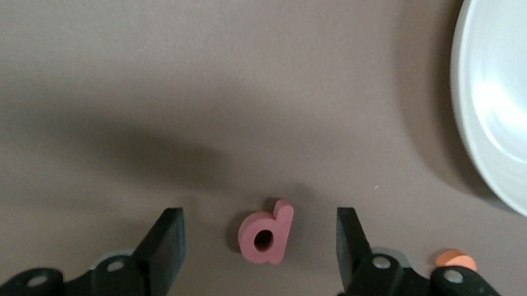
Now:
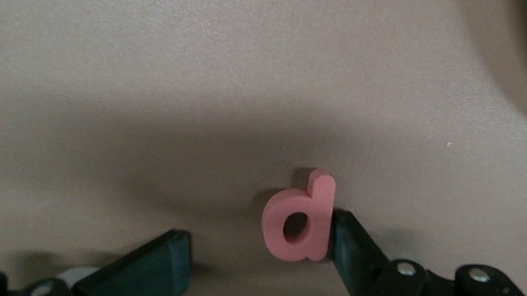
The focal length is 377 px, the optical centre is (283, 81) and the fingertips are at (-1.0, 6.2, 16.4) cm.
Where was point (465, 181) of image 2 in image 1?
[385, 213]
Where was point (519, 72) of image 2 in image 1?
[431, 139]
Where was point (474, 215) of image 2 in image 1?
[388, 237]
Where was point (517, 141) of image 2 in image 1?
[424, 186]
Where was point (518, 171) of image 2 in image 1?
[422, 208]
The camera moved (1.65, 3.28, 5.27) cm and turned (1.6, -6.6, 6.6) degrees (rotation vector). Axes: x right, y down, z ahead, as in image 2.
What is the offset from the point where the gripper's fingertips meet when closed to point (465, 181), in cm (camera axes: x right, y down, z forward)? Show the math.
Same point in image 1: (385, 213)
Lens distortion: small
Without the rotation = (385, 213) rotated by (-1.6, 6.6, -6.6) degrees = (451, 215)
Disparity in y = 215 - 181 = 34 px
Pixels from centre = 215 - 81 = 134 px
Depth = (focal length * move down - pixels from centre * move ahead) / disparity = (377 * 3.28 - 134 * 5.27) / 34 = (1236.56 - 706.18) / 34 = 530.38 / 34 = 15.6 cm
Right of the camera = (x - centre x) * depth / focal length = (465 - 283) * 15.6 / 377 = 7.5 cm
Down from the camera = (y - centre y) * depth / focal length = (181 - 81) * 15.6 / 377 = 4.1 cm
Offset = (right, down, depth) - fingertips = (7.5, 4.1, 15.6) - (-1.0, 6.2, 16.4) = (8.5, -2.1, -0.8) cm
Would closing now pinch that exact spot? no
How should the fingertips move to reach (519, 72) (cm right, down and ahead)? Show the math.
Same point in image 1: (431, 139)
Lens distortion: small
Without the rotation = (431, 139) rotated by (-1.6, 6.6, -6.6) degrees = (491, 132)
Disparity in y = 132 - 72 = 60 px
Pixels from centre = 132 - 81 = 51 px
Depth = (focal length * move down - pixels from centre * move ahead) / disparity = (377 * 3.28 - 51 * 5.27) / 60 = (1236.56 - 268.77) / 60 = 967.79 / 60 = 16.1 cm
Right of the camera: about 10.2 cm
Down from the camera: about -0.4 cm
Offset = (right, down, depth) - fingertips = (10.2, -0.4, 16.1) - (-1.0, 6.2, 16.4) = (11.2, -6.6, -0.3) cm
Would closing now pinch that exact spot? no
